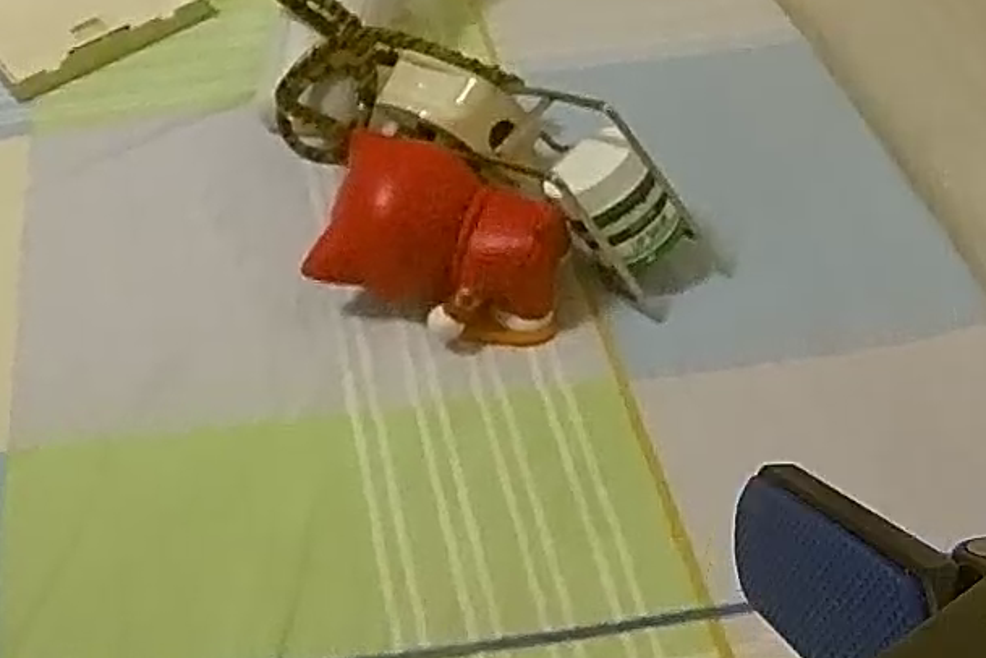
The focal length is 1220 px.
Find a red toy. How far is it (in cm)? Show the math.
Pixel: (459, 242)
Opposite edges: (337, 195), (555, 286)
Apparent span = √((555 − 337)² + (286 − 195)²) = 236 px
Physical span ≈ 6.5 cm
Depth = focal length × physical span ÷ apparent span = 1220 × 6.5 ÷ 236 = 33.6 cm
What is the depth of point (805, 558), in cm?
11.0
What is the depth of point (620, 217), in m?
0.328
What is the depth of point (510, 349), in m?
0.333
